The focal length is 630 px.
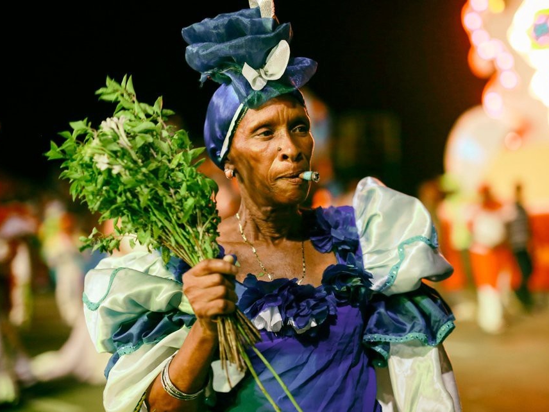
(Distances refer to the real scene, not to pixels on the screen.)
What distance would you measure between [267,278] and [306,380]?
0.32m

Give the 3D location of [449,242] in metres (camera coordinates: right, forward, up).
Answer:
(3.22, 11.53, -0.67)

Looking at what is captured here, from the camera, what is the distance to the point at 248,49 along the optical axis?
1.74 metres

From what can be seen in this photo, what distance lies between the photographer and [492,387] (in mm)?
5324

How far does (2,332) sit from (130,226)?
5.29 meters

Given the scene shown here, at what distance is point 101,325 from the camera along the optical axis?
5.67 ft

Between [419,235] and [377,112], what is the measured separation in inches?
438

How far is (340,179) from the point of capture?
13.7 meters

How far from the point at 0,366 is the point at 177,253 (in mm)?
5240

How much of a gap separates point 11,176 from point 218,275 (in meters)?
16.6

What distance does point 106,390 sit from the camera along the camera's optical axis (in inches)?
67.4

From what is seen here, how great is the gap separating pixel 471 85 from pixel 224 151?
11030 millimetres

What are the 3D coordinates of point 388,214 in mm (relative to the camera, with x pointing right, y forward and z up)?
(338, 1868, -26)

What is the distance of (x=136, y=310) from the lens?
172cm

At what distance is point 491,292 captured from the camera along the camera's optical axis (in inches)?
312

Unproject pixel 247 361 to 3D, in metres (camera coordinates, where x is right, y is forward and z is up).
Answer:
(-0.06, 1.49, -0.36)

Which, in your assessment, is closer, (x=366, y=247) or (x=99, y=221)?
(x=99, y=221)

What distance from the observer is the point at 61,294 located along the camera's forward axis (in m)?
10.8

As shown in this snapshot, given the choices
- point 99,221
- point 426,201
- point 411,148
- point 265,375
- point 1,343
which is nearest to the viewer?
point 99,221

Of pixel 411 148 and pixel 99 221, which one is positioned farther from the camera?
pixel 411 148

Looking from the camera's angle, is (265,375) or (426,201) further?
(426,201)

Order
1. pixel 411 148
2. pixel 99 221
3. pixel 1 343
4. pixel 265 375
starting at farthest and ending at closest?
1. pixel 411 148
2. pixel 1 343
3. pixel 265 375
4. pixel 99 221

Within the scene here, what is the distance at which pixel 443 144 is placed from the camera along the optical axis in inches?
496
